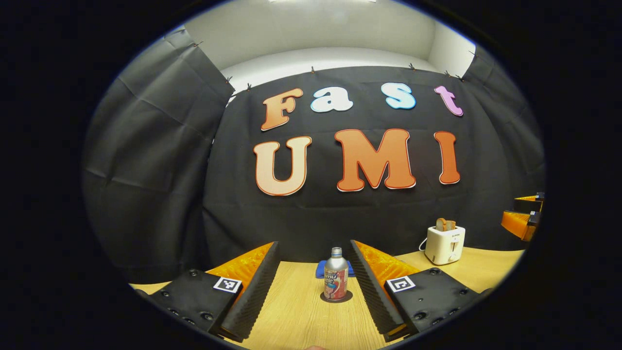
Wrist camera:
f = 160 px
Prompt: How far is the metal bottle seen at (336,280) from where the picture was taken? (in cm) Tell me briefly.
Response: Looks like 29.8 centimeters.

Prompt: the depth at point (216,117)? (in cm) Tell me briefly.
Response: 88.1 centimeters, roughly.

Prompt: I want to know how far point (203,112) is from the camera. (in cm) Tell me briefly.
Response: Depth: 75.1 centimeters.

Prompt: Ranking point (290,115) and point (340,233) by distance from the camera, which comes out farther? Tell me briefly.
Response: Looks like point (290,115).

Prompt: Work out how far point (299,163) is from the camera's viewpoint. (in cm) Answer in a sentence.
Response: I'd say 73.9 centimeters.

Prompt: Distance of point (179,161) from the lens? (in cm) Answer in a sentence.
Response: Point (179,161) sits about 57.4 centimeters away.

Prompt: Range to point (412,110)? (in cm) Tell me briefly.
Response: Roughly 63.5 centimeters.

